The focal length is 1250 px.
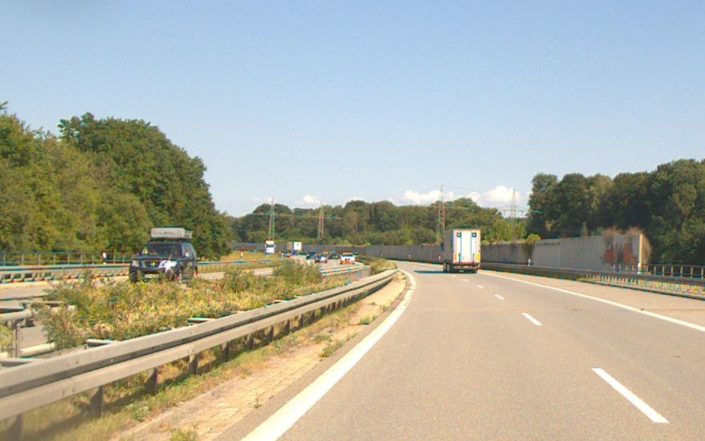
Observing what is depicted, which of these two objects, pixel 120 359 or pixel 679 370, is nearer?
pixel 120 359

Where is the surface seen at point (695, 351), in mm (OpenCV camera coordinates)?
(5755, 2096, 20584)

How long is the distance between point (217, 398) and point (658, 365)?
7106 millimetres

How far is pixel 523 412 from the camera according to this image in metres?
12.5

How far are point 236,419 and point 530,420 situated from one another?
2.83 metres

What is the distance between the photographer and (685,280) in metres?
51.6

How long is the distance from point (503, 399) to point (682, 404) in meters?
1.94

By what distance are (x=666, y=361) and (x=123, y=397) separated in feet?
30.9

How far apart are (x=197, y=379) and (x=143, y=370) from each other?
3020 millimetres

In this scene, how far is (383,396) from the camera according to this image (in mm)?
14100

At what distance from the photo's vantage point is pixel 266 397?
46.5ft

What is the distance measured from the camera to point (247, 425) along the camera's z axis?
11635mm

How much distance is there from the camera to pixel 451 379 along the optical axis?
15.9m

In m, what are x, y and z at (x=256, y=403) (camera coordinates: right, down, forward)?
(-1.01, 1.86, 13.54)

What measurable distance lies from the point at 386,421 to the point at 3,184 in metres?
64.5

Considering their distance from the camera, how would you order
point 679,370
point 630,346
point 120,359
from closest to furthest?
1. point 120,359
2. point 679,370
3. point 630,346

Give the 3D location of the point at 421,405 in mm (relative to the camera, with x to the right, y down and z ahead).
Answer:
(723, 1842, 13074)

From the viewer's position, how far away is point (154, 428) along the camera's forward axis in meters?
11.7

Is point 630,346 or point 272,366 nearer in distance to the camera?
point 272,366

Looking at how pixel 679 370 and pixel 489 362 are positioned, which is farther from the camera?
pixel 489 362

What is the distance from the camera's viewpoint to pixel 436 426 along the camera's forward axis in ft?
37.5

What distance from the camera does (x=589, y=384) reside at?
49.9ft

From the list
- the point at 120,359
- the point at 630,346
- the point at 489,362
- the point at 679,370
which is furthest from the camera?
the point at 630,346
